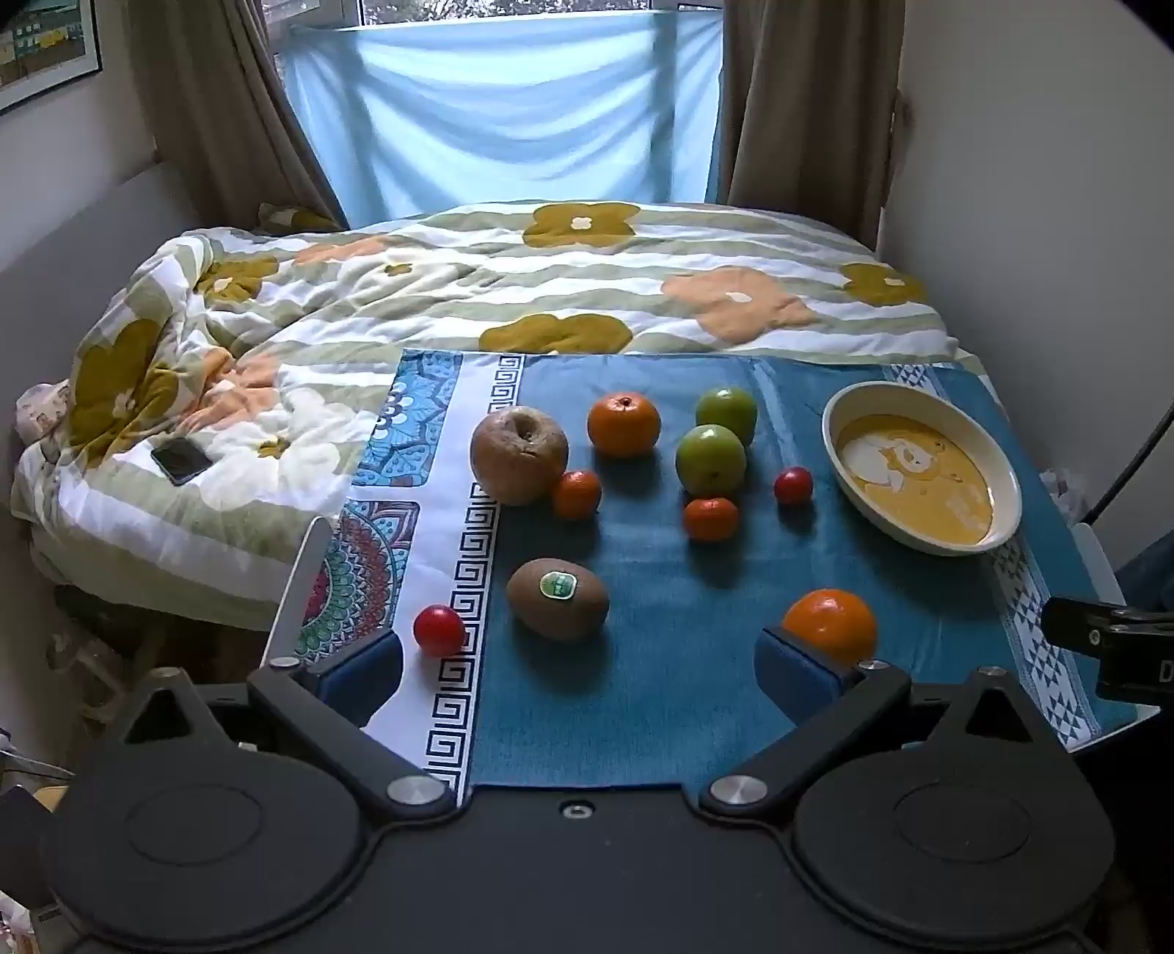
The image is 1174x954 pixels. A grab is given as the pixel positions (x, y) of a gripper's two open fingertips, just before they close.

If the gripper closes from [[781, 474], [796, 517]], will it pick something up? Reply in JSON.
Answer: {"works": true}

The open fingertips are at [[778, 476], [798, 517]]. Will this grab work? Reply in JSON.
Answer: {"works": true}

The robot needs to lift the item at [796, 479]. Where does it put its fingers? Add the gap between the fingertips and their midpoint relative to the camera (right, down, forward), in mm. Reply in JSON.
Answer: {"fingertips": [[780, 467], [788, 524]], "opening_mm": 59, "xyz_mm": [159, -11, 400]}

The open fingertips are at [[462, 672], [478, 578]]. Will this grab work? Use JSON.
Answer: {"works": false, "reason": "slips"}

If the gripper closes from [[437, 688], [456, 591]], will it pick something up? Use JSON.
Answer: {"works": true}

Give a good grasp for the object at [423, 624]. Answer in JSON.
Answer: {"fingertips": [[406, 655], [480, 619]]}

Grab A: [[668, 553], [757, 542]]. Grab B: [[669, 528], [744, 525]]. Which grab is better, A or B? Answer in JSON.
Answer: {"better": "B", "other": "slips"}

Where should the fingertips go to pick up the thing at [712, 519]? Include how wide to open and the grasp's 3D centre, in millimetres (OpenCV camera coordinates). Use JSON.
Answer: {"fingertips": [[663, 533], [751, 528]], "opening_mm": 65, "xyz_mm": [92, 15, 378]}

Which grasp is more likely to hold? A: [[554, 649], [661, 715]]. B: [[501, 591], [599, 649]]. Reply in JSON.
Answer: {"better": "B", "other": "finger_hits_object"}

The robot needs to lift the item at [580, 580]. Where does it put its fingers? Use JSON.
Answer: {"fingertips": [[519, 652], [601, 572]]}

